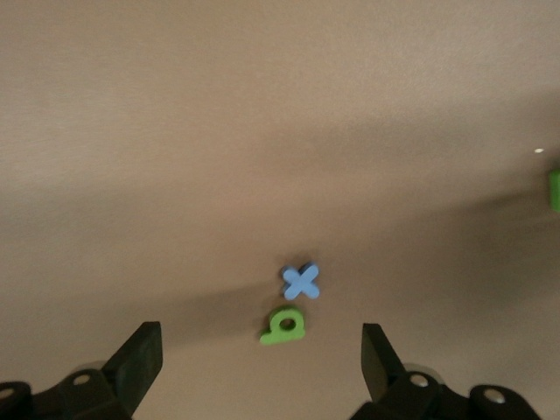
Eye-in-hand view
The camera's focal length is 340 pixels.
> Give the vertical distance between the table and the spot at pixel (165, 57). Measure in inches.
0.0
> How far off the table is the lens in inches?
8.6
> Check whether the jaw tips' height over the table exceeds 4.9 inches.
no
